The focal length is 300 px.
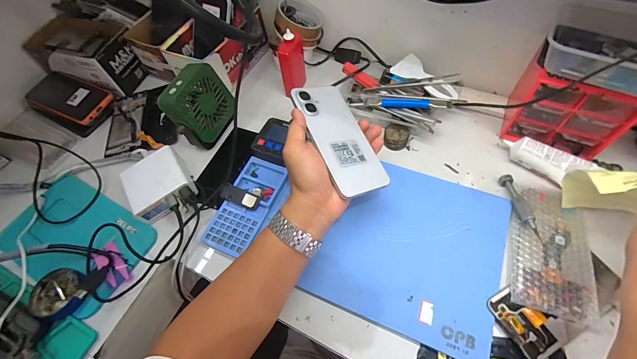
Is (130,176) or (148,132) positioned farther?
(148,132)

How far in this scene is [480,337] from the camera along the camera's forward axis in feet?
1.108

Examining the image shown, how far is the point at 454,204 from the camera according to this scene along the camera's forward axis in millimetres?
421

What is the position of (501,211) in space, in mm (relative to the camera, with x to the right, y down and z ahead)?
(248, 44, 410)

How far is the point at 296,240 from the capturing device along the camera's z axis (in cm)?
32.9

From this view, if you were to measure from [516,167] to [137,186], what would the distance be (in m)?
0.560

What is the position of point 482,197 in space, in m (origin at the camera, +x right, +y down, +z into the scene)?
(0.229, 0.025, 0.422)

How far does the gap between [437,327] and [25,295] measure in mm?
517

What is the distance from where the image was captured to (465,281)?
369 mm

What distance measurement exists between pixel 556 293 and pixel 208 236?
1.431 ft

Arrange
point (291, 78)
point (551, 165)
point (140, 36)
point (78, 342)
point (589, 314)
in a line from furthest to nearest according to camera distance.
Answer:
1. point (140, 36)
2. point (291, 78)
3. point (551, 165)
4. point (78, 342)
5. point (589, 314)

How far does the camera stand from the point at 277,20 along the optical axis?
1.712ft

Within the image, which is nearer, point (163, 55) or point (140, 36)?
point (163, 55)

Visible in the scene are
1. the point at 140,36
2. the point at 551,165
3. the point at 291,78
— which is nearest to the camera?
the point at 551,165

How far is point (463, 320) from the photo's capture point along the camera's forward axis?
34.7 cm

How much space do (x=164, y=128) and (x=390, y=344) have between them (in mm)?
496

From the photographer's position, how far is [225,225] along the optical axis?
42.7cm

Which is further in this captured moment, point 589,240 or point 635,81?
point 589,240

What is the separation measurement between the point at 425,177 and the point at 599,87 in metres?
0.225

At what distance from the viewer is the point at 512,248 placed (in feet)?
1.263

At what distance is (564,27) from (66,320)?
75.4 cm

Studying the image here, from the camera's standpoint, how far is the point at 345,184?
349 mm

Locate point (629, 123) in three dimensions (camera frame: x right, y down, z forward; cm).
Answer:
(39.1, -7.1, 37.9)
